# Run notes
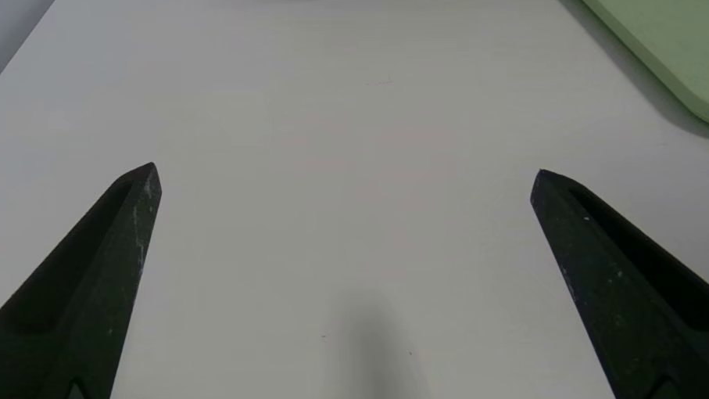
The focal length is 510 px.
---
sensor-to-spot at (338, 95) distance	31.0 centimetres
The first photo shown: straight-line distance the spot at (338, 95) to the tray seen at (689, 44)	21.6 centimetres
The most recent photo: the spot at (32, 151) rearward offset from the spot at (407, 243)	5.9 centimetres
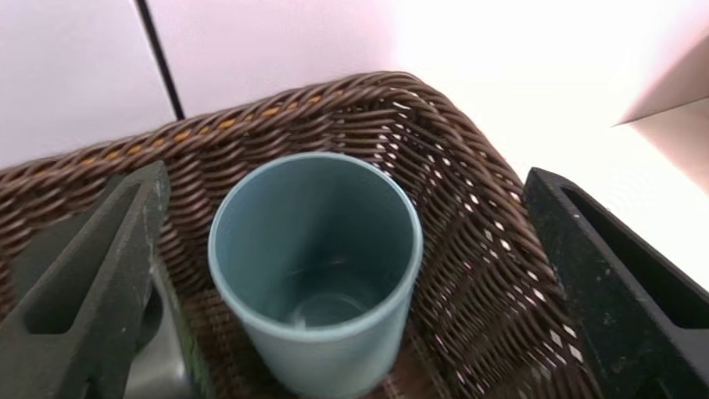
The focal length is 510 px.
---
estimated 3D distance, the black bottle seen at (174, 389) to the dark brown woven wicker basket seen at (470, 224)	13.6 centimetres
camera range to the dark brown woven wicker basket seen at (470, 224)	22.2 centimetres
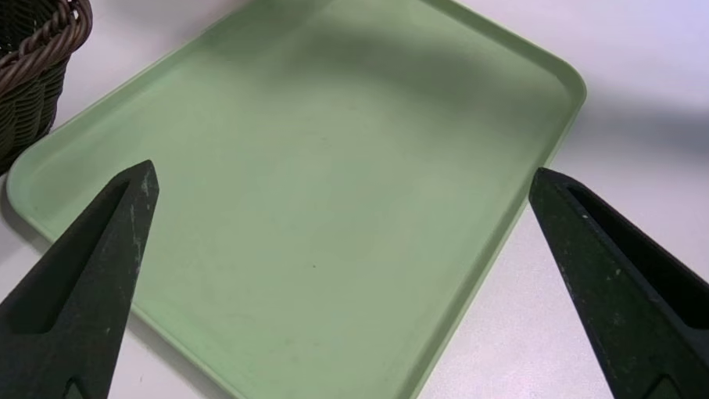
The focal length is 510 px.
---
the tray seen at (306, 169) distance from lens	34.3 centimetres
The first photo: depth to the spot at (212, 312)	20.5 centimetres
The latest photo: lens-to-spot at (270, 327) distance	27.9 centimetres
